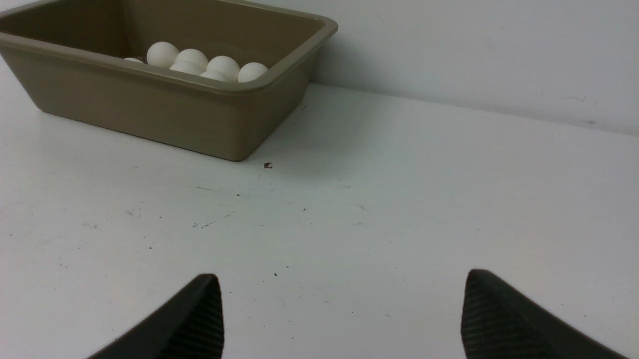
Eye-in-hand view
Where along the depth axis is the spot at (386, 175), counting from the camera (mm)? About 430 millimeters.
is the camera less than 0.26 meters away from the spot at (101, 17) No
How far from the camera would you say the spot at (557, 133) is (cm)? Roughly 51.9 centimeters from the viewpoint.
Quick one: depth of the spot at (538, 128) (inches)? Approximately 20.7 inches.
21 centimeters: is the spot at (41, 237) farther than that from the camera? Yes
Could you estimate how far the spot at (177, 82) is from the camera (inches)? The depth is 14.8 inches.
